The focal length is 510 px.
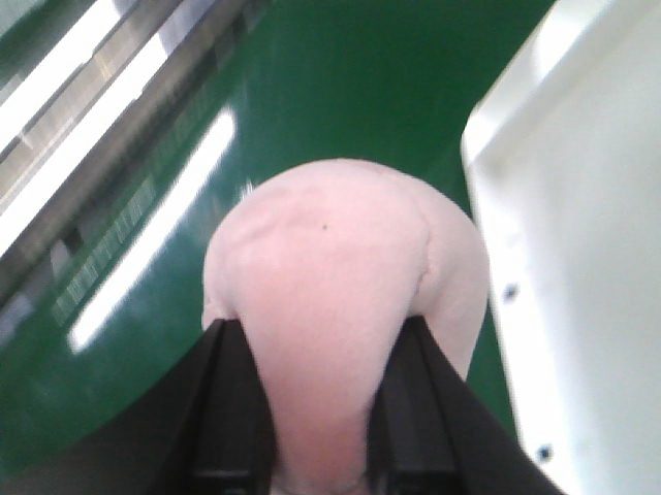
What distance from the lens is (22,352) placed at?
10.35 inches

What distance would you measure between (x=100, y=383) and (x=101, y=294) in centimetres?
4.5

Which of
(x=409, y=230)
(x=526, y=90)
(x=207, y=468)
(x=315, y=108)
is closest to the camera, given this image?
(x=207, y=468)

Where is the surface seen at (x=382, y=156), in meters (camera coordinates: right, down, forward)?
(0.037, -0.040, 0.295)

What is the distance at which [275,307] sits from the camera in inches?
3.68

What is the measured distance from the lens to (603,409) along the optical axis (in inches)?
8.92

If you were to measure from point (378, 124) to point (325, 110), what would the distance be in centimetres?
3.2

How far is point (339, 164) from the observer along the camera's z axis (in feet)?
0.366

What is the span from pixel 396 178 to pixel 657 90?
14.6cm

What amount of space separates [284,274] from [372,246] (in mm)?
17

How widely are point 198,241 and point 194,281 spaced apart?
0.022m

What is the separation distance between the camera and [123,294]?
0.890ft

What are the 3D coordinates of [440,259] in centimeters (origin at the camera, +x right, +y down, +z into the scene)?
(2.5, 0.7, 10.3)

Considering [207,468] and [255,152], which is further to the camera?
[255,152]

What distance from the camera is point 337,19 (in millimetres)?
321

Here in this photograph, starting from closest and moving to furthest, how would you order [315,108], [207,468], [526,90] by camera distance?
1. [207,468]
2. [526,90]
3. [315,108]

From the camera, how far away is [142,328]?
0.875ft

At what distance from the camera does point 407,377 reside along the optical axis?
0.292ft

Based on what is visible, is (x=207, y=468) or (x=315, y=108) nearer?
(x=207, y=468)

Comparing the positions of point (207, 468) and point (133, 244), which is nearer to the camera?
point (207, 468)

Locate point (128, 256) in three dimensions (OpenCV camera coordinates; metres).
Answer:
(-0.102, 0.017, 0.278)

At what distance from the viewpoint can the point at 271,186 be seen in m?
0.111
